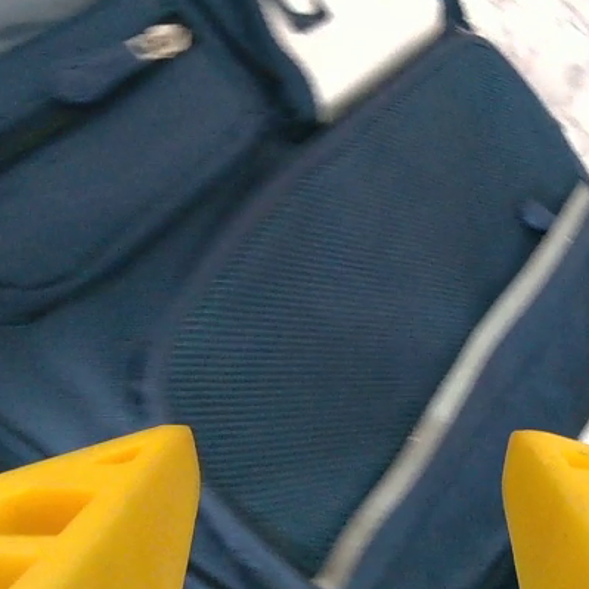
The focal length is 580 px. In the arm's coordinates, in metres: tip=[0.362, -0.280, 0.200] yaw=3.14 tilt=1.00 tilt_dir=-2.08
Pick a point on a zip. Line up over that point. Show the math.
Zip: pixel (80, 83)
Where the gripper would land: (176, 458)
Gap right in the image ≈ -0.038 m
Gap up in the image ≈ 0.106 m
Image right, in the arm's axes = (cos(yaw), sin(yaw)) = (cos(3.14), sin(3.14)) = (-1.000, 0.002)
Image up, in the arm's axes = (-sin(yaw), cos(yaw)) = (-0.002, -1.000)
Move = gap right * image right + gap up * image up = -0.038 * (-1.000, 0.002) + 0.106 * (-0.002, -1.000) = (0.038, -0.106) m
Target = tip + move = (0.362, -0.280) + (0.038, -0.106) = (0.400, -0.386) m
Length of the move = sqrt(0.038^2 + (-0.106)^2) = 0.113 m
Lined up before moving (within 0.02 m)? 0.113 >= 0.02, so no
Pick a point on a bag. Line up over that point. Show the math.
Bag: pixel (216, 179)
Where the gripper would land: (176, 458)
Gap right in the image ≈ 0.006 m
Gap up in the image ≈ 0.086 m
Image right, in the arm's axes = (cos(yaw), sin(yaw)) = (cos(3.14), sin(3.14)) = (-1.000, 0.002)
Image up, in the arm's axes = (-sin(yaw), cos(yaw)) = (-0.002, -1.000)
Move = gap right * image right + gap up * image up = 0.006 * (-1.000, 0.002) + 0.086 * (-0.002, -1.000) = (-0.006, -0.086) m
Target = tip + move = (0.362, -0.280) + (-0.006, -0.086) = (0.356, -0.366) m
Length of the move = sqrt((-0.006)^2 + (-0.086)^2) = 0.086 m
Lined up before moving (within 0.02 m)? 0.086 >= 0.02, so no
